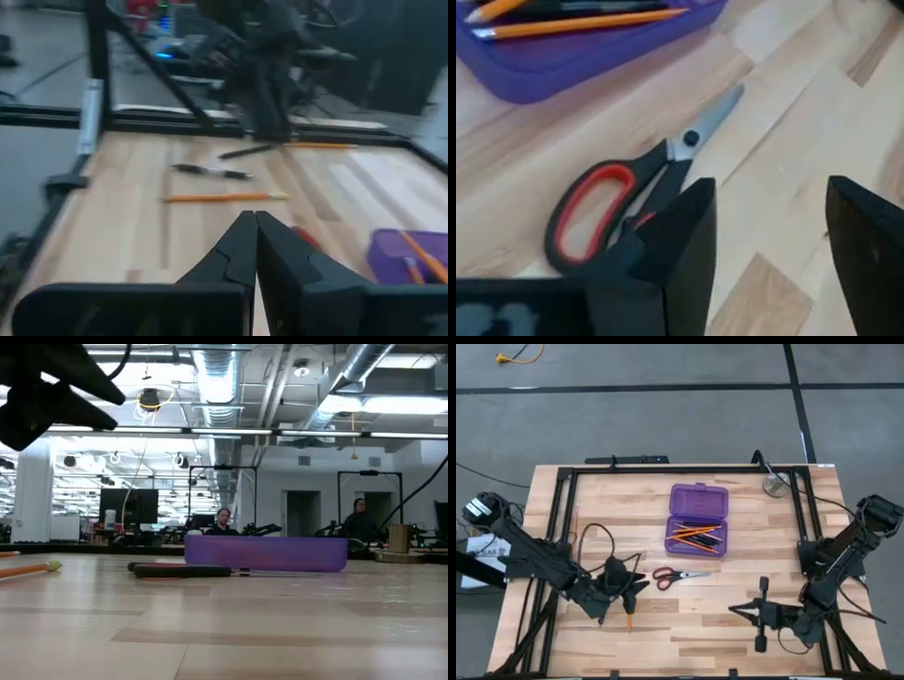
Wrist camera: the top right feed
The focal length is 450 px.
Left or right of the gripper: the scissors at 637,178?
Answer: Left
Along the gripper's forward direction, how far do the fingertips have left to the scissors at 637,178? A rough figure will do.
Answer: 134 millimetres
